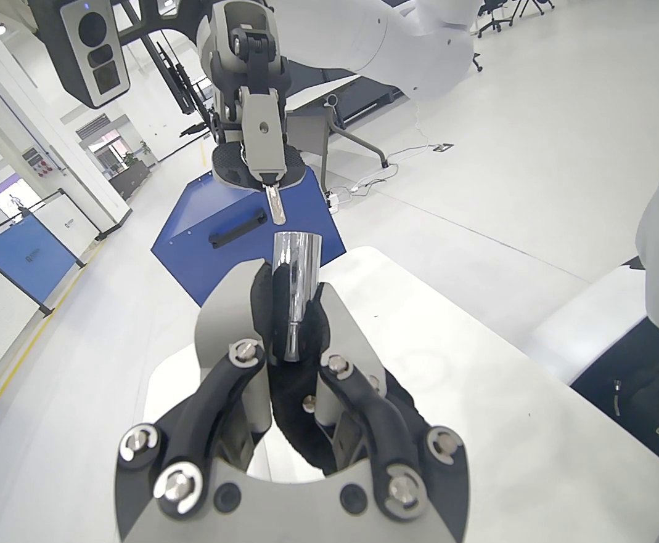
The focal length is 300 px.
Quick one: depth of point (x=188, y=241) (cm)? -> 65.0 cm.
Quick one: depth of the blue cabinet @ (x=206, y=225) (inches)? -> 25.3 in.
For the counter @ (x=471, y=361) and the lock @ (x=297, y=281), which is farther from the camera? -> The counter.
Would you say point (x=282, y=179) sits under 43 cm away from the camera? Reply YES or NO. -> YES.
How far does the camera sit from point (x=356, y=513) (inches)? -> 2.2 in.
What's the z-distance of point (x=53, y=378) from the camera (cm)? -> 200.2 cm.
